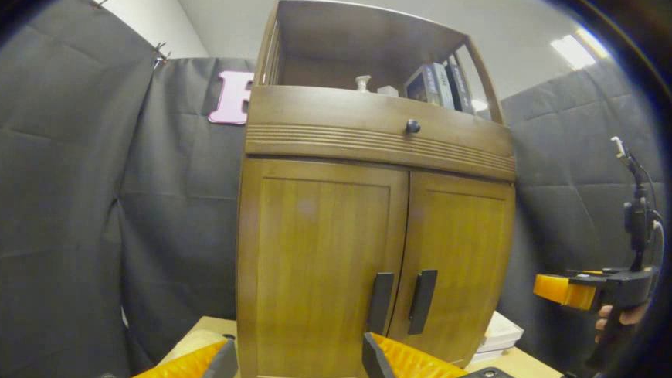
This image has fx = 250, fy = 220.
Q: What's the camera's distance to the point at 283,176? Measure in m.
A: 0.405 metres
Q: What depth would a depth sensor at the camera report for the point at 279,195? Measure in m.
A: 0.401 metres
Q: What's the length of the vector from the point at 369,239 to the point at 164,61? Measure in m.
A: 1.459 metres
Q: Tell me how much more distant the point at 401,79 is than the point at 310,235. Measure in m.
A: 0.457 metres
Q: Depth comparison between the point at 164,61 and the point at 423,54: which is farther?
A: the point at 164,61
